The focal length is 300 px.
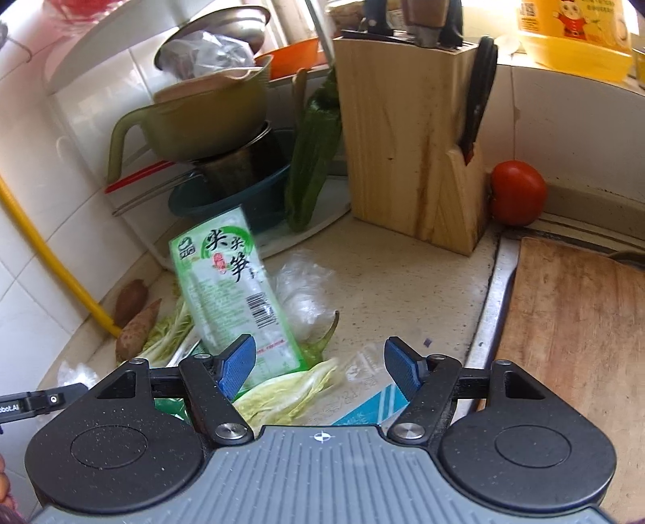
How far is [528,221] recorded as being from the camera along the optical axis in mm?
254

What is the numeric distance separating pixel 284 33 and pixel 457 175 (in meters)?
0.486

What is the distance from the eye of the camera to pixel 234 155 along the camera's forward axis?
0.336 m

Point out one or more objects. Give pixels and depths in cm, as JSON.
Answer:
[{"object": "red tomato", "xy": [517, 191], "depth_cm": 24.1}, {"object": "speckled beige stone countertop", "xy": [403, 282], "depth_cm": 28.0}, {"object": "dark green long pepper", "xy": [312, 148], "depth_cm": 29.4}, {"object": "green-and-white printed plastic packet", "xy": [234, 298], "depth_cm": 21.9}, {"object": "pale wooden knife block", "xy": [407, 148], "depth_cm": 23.9}]

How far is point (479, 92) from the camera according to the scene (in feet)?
0.554

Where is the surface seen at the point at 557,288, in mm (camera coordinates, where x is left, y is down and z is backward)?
(-192, 14, -191)

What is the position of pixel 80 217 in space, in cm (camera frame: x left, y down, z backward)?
(33.4, -7.5, -31.4)

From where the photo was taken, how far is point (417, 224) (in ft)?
0.977

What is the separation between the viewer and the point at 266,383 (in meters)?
0.195

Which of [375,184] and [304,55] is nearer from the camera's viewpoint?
[375,184]

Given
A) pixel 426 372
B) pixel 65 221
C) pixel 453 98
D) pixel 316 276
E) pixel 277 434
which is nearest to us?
pixel 277 434

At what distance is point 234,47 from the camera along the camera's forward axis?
244 millimetres

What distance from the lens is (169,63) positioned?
25.5 centimetres

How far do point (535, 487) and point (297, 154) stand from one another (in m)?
0.318

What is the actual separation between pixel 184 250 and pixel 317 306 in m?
0.118

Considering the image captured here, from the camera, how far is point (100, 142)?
0.301 meters

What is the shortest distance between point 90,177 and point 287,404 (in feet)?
1.280

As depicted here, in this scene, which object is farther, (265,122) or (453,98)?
(265,122)
